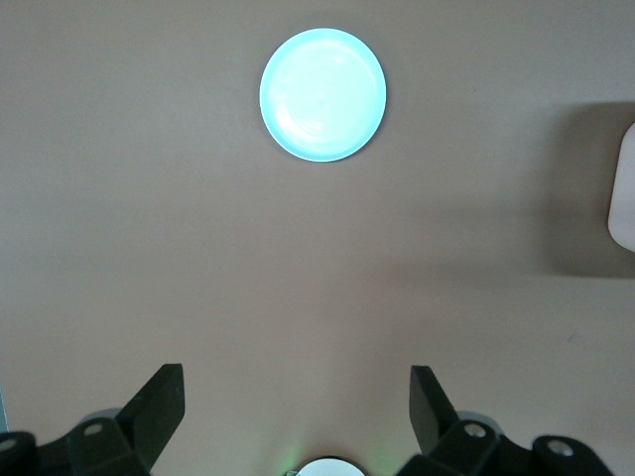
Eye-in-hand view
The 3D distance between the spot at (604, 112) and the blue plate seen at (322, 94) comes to 403 millimetres.
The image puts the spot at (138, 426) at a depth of 116 millimetres.
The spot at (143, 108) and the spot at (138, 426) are 602 millimetres apart.
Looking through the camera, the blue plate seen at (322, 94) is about 569 millimetres away.
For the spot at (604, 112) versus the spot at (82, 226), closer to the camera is the spot at (604, 112).
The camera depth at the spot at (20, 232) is 672 millimetres.
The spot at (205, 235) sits 640 millimetres from the camera.
